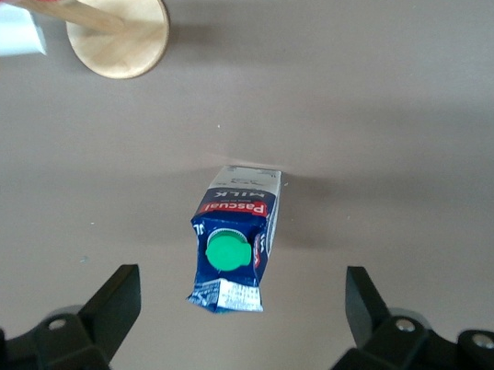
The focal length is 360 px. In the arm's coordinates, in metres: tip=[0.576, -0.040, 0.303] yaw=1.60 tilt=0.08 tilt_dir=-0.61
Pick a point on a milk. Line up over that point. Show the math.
Milk: pixel (232, 241)
Where the gripper would land: (268, 164)
Error right in the image ≈ -0.022 m
Error up in the image ≈ -0.025 m
Image right, in the arm's axes = (cos(yaw), sin(yaw)) = (cos(1.60), sin(1.60)) = (-0.029, 1.000)
Image up, in the arm's axes = (-sin(yaw), cos(yaw)) = (-1.000, -0.029)
Move = error right × image right + error up × image up = -0.022 × (-0.029, 1.000) + (-0.025) × (-1.000, -0.029) = (0.026, -0.021) m
Target = tip + move = (0.576, -0.040) + (0.026, -0.021) = (0.602, -0.061) m
Length of the move = √(0.026² + (-0.021)²) = 0.033 m
Already lined up (within 0.02 m)? 0.033 ≥ 0.02, so no
